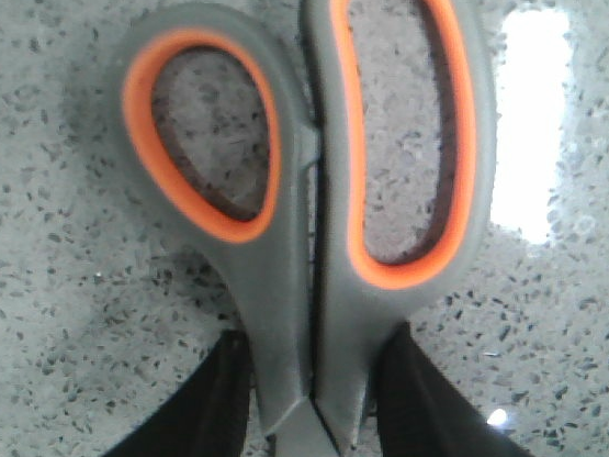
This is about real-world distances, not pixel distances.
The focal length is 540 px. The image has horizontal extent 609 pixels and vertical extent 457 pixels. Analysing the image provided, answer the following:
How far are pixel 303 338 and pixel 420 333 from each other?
3.0 centimetres

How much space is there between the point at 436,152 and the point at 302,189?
0.031m

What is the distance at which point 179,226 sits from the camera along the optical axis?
109mm

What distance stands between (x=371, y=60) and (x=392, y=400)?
6.8cm

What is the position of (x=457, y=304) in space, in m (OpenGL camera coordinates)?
(0.034, -0.017, -0.121)

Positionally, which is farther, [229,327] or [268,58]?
[229,327]

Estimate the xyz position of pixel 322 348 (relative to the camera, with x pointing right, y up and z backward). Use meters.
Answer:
(0.004, -0.024, -0.110)

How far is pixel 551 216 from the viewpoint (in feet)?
0.375

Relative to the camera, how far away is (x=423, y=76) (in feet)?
0.365

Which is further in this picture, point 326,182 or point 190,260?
point 190,260

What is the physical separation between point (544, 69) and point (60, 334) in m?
0.123

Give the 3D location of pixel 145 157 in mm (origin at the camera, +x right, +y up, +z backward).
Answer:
(-31, 14, -107)

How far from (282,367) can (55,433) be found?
0.067 m

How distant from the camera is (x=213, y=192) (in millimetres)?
121

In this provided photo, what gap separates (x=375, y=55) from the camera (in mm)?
111

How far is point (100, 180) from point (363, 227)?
60 millimetres

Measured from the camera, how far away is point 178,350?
0.427ft

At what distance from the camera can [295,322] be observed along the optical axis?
0.355 feet

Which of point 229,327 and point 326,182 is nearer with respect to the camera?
point 326,182

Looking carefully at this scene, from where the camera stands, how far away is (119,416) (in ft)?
0.444

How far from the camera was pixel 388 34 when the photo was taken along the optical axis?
110mm
